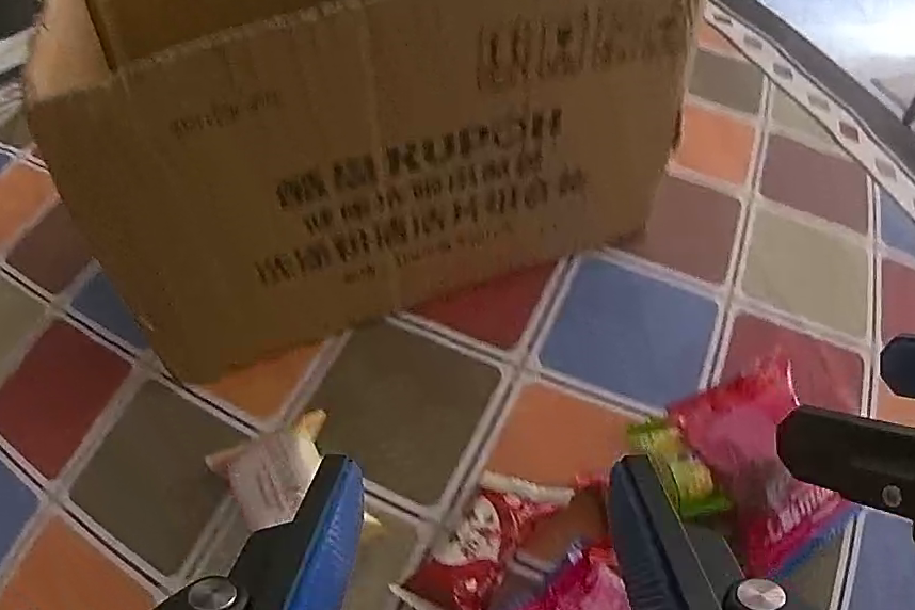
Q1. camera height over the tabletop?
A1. It's 229 mm up.

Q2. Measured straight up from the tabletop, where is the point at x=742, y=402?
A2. It's 29 mm up.

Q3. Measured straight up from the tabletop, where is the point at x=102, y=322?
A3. Its height is 0 mm.

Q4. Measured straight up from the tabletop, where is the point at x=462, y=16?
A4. Its height is 138 mm.

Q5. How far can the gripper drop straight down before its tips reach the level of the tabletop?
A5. I'd estimate 104 mm.

